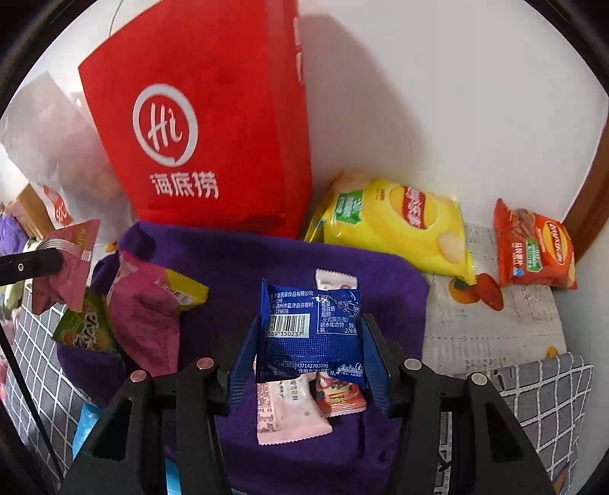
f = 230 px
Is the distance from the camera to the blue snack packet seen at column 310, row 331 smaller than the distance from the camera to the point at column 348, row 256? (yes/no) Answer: yes
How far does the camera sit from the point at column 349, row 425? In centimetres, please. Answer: The depth is 13.2 centimetres.
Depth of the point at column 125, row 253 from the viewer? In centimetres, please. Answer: Depth: 16.6 centimetres.
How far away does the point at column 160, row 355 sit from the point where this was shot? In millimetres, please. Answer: Its depth is about 151 millimetres.
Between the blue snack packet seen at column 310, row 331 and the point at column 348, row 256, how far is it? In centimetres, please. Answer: Best guess: 11.6 centimetres.
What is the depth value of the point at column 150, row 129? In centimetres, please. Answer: 15.3 centimetres or so.
